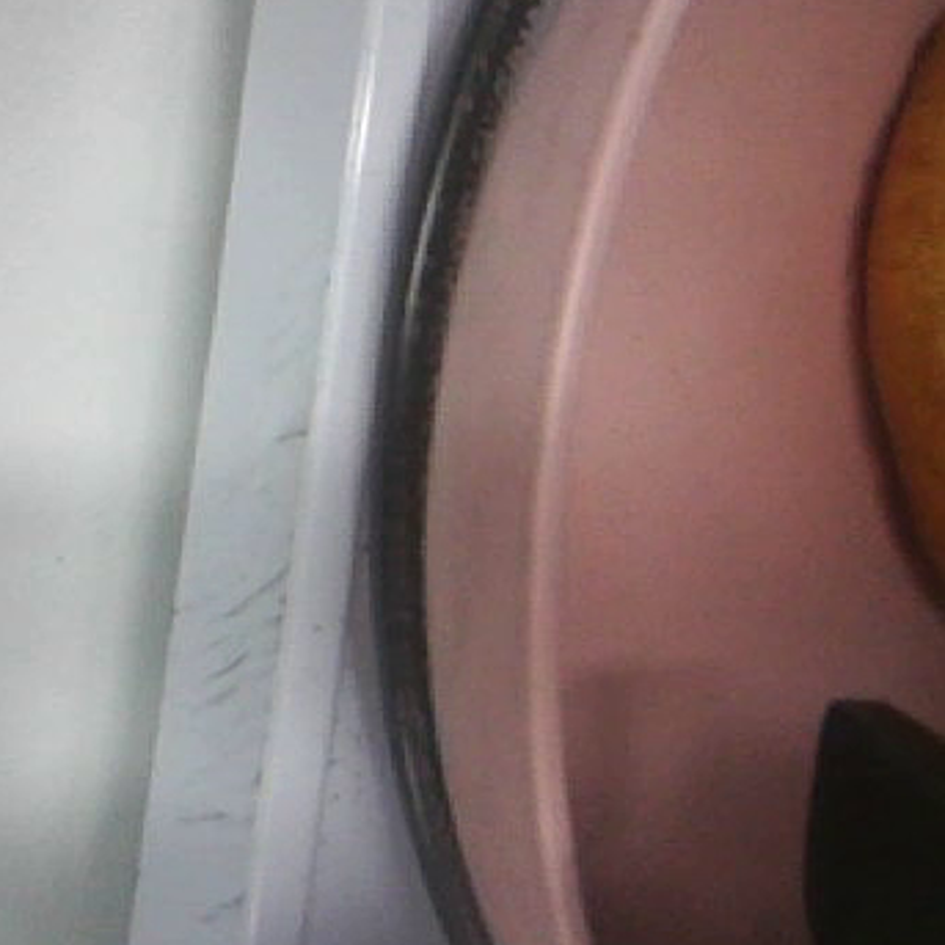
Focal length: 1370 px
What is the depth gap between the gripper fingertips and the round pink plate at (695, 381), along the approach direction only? 5.7 centimetres
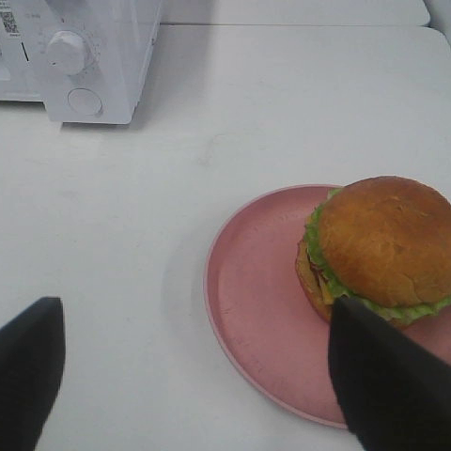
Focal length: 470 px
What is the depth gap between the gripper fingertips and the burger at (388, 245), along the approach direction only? 18.1 centimetres
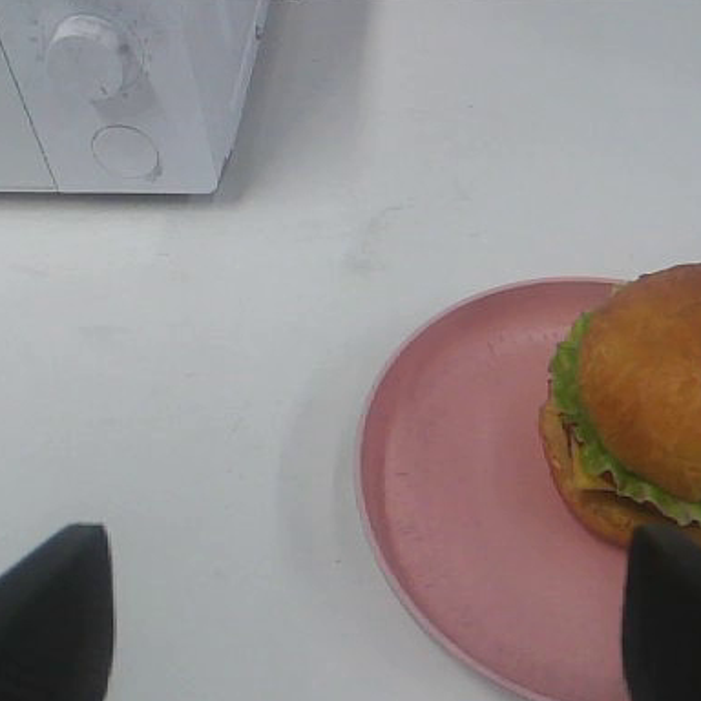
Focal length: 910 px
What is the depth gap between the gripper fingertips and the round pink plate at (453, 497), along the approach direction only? 25.0 centimetres
